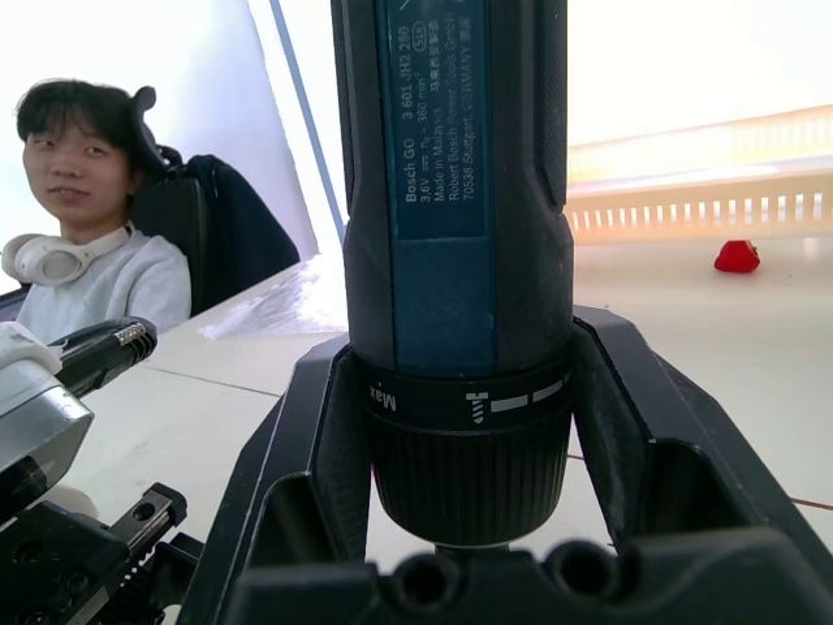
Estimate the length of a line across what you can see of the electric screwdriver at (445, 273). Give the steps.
Actual size ≈ 3.4 cm
Opposite edges: (347, 276), (572, 270)
Size in pixels = √((572 − 347)² + (276 − 270)²) = 225 px
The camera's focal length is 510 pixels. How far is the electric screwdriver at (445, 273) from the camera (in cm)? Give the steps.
Distance = focal length × actual size / size in pixels = 510 × 3.4 / 225 = 7.7 cm
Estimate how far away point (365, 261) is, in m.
0.076
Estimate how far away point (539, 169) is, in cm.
7.0
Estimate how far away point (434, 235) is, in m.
0.071
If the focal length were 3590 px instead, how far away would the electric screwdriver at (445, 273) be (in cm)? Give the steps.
Distance = focal length × actual size / size in pixels = 3590 × 3.4 / 225 = 54.2 cm
